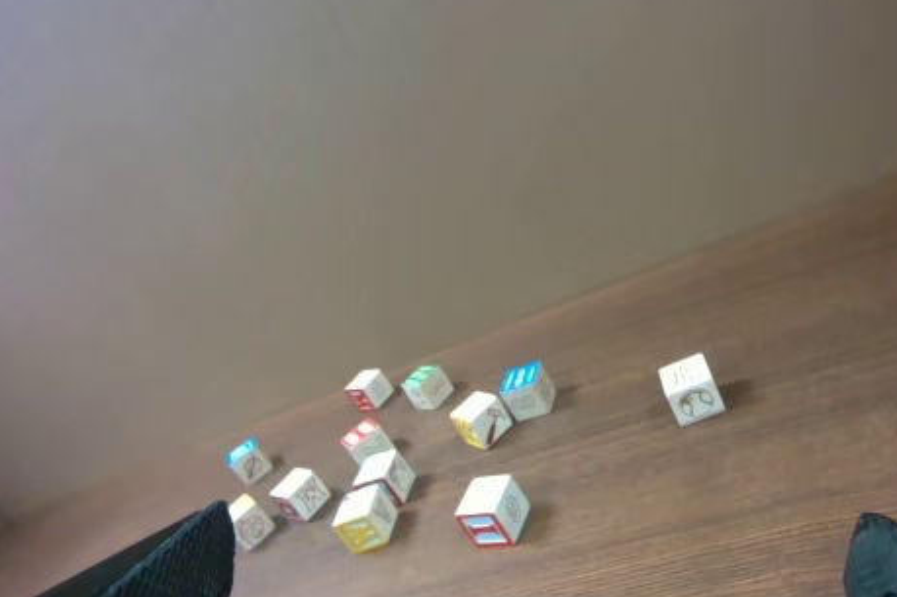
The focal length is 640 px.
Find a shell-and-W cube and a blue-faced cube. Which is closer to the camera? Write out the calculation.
Shell-and-W cube: at (365, 517), depth ≈ 42.4 cm
Blue-faced cube: at (527, 388), depth ≈ 47.3 cm
Comparison: 42.4 < 47.3
Closer: shell-and-W cube
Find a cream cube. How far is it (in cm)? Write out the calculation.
Position in the image: (492, 513)
Edge pixels: (476, 546), (511, 477)
Apparent size = sqrt((511 - 476)^2 + (546 - 477)^2) = 77 px
Real size ≈ 4.7 cm
Distance = focal length * real size / apparent size = 640 * 4.7 / 77 = 39.1 cm
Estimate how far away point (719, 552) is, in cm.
30.5
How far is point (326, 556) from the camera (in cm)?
45.5
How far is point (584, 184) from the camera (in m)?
0.598
